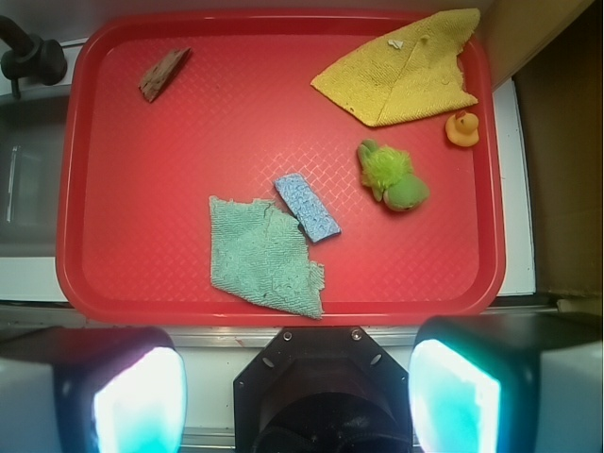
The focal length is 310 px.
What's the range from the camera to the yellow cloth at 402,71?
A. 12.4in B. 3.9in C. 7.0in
A.
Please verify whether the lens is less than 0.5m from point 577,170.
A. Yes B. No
A.
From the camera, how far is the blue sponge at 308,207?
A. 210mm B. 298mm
B.
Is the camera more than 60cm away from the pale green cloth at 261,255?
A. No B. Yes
A.
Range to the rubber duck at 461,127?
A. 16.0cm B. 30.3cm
B.
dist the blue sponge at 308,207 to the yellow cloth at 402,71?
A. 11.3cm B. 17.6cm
B.
